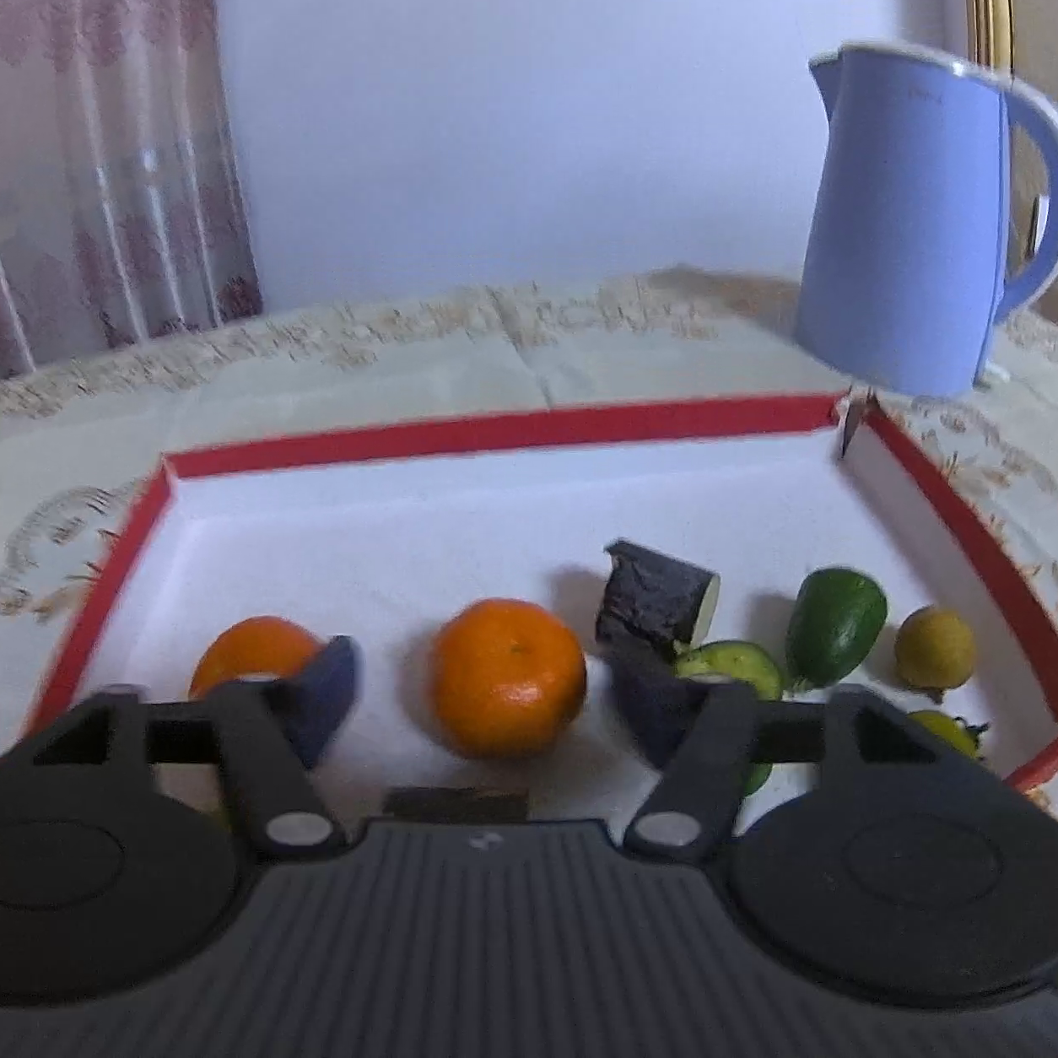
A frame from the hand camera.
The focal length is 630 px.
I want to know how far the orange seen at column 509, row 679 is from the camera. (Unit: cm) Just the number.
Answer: 14.6
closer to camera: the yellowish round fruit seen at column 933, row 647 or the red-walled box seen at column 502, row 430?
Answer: yellowish round fruit
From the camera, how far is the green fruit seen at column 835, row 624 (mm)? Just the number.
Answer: 164
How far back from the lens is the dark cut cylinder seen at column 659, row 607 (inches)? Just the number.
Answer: 6.5
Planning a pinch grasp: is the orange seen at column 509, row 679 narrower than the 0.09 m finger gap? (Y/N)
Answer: Y
